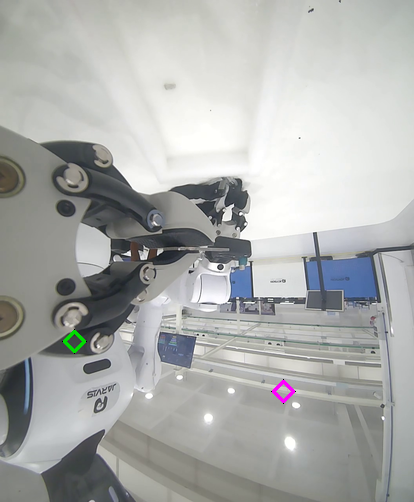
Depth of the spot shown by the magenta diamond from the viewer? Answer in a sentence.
It's 409.1 centimetres away.
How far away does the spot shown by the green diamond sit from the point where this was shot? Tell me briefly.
Somewhere near 6.2 centimetres.
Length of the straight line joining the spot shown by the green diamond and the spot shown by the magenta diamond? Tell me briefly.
~555.5 centimetres
